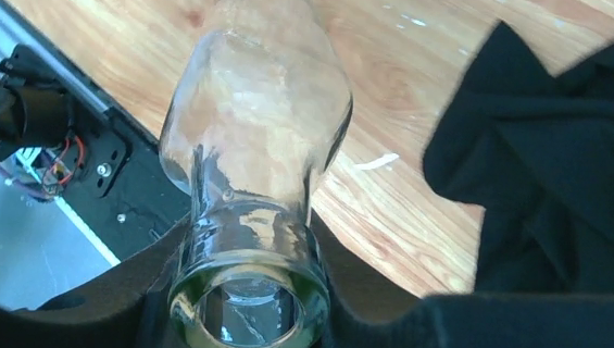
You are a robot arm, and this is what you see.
Which is the more faraway one, the surface at 387,49 or the surface at 322,240?
the surface at 387,49
What's the distance to the surface at 385,191 from the camera position in cm? A rough figure will do.
36 cm
What's farther from the viewpoint: the surface at 210,62 or the surface at 225,265?
the surface at 210,62
Which one's further back, the surface at 238,116 or the surface at 485,56?
the surface at 485,56
